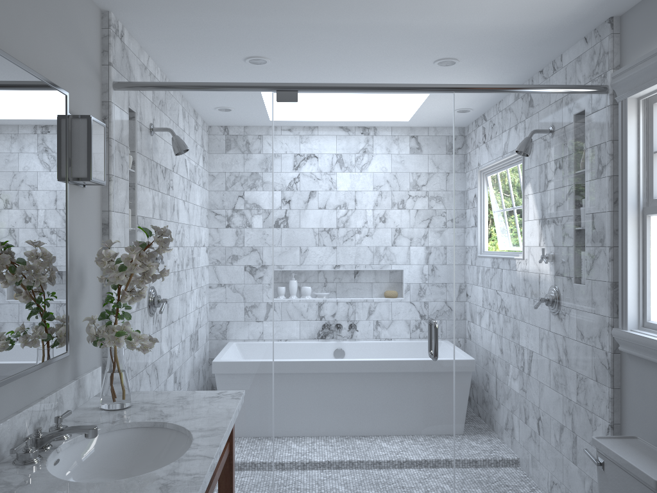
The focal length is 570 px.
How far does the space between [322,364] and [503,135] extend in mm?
3622

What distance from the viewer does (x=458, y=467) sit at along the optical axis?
5.11 meters

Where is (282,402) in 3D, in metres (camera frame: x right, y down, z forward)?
(-0.45, 1.51, 5.54)

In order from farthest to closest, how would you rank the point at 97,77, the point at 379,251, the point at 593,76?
the point at 379,251, the point at 593,76, the point at 97,77

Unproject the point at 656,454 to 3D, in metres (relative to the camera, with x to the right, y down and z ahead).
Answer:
(1.23, 0.78, 2.13)

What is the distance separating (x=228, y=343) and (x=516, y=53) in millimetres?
4579

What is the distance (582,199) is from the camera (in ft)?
19.2

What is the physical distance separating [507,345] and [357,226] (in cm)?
231

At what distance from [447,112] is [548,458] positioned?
4.34m

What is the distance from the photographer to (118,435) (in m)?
2.00

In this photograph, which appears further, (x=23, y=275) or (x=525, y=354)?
(x=525, y=354)

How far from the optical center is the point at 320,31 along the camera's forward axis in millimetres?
2767

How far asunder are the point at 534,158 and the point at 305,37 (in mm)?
4308

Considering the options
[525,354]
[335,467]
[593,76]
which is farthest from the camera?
[525,354]

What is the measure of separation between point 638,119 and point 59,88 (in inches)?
93.0

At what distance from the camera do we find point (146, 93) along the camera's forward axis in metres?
6.56

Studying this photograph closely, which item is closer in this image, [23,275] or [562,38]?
[23,275]

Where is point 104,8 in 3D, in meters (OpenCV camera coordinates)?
(-0.98, -1.05, 2.49)

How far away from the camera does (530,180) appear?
632 cm

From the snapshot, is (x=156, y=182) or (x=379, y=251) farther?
(x=379, y=251)

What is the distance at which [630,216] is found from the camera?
2.49 metres

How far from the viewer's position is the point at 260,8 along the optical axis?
2.50m

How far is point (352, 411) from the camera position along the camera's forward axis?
547 centimetres
